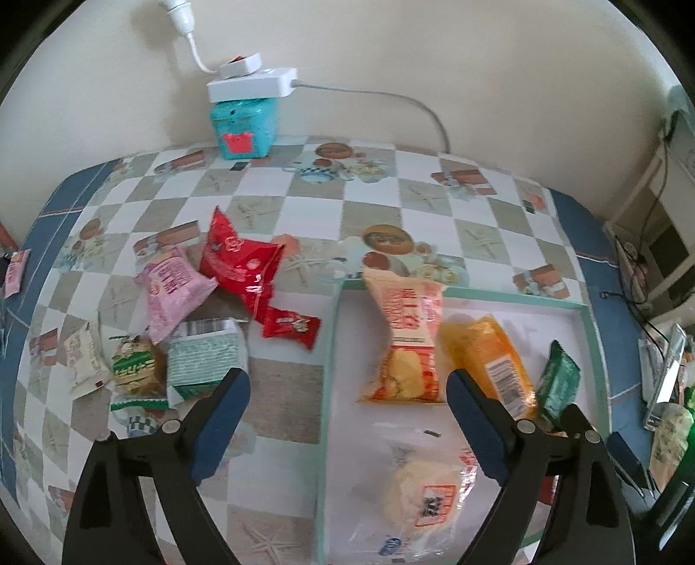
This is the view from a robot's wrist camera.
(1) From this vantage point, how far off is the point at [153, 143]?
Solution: 33 centimetres.
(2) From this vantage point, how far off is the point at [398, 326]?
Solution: 17 centimetres.
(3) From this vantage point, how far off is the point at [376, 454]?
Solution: 17 centimetres.
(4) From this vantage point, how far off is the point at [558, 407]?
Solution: 17 centimetres.
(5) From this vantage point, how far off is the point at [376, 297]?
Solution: 19 centimetres.
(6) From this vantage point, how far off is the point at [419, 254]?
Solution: 26 centimetres.
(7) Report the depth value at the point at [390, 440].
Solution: 18 centimetres.
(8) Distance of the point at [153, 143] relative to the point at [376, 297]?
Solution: 50 centimetres.
